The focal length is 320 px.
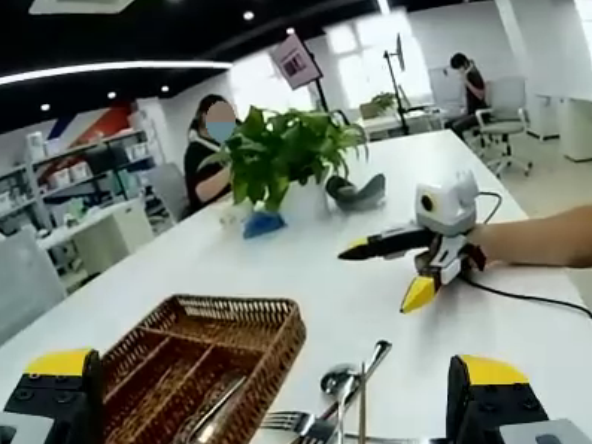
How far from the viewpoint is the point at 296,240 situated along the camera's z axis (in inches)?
29.39

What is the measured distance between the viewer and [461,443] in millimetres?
59

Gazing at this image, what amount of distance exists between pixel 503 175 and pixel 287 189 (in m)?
2.82

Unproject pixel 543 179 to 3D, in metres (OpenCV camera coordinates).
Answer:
(2.284, -0.346, 2.214)

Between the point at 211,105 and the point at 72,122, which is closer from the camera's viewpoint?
the point at 211,105

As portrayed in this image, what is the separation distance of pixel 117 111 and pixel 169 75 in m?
1.14

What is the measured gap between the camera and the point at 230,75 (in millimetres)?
5094

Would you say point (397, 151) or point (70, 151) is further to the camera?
point (70, 151)

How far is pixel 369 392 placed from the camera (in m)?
0.29

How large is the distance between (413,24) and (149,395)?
5343mm

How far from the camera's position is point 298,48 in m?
1.78

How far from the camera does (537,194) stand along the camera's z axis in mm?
2033

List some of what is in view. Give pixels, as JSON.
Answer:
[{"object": "worktop", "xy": [380, 265]}]

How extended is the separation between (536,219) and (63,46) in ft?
12.67

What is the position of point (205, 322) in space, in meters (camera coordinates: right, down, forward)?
(-0.147, 0.167, 0.485)

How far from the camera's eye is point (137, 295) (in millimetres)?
666

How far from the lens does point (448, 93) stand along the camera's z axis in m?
4.05

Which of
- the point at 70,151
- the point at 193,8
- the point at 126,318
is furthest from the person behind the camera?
the point at 70,151
